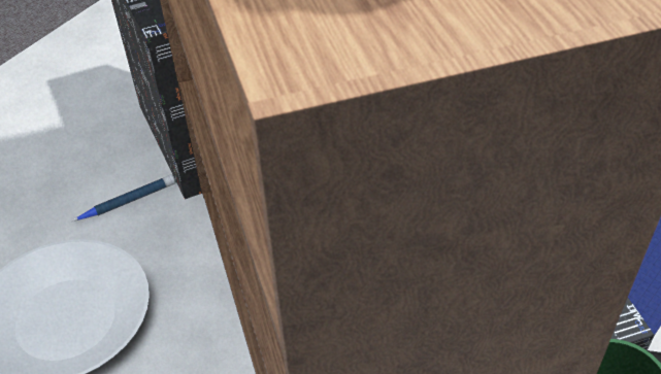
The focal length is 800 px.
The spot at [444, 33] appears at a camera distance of 27.4 cm.
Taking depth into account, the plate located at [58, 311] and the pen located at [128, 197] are 14.3 cm apart.
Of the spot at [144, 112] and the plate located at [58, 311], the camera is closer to the plate located at [58, 311].
